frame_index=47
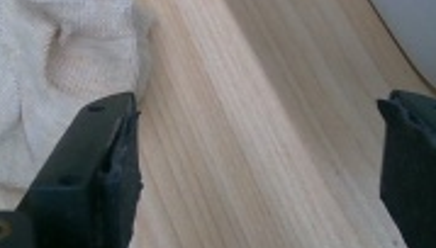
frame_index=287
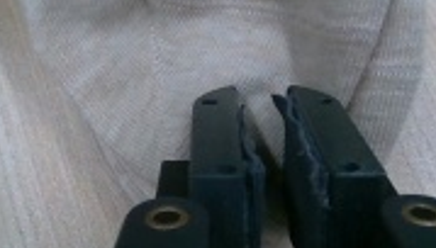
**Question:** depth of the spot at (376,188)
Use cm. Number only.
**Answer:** 6.6

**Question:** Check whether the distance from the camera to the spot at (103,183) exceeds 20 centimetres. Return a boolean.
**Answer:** False

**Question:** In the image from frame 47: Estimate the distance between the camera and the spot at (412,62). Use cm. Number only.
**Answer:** 17.3

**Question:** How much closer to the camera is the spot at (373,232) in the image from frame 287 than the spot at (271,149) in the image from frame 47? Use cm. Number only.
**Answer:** 10.7

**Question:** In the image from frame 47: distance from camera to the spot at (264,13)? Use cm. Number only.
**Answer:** 18.4

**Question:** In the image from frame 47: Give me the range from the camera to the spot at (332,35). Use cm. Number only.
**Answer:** 18.2

